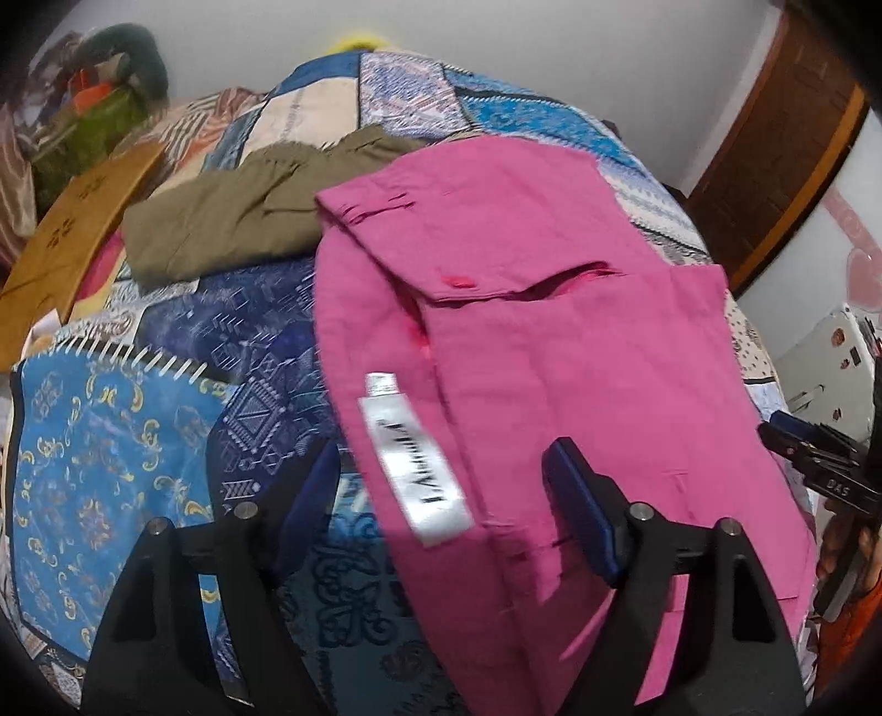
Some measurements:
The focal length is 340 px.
Estimate the camera's range to the white label. No need to be exact.
=> 102 mm
Is the width of the white label above 38 mm? Return a boolean.
=> false
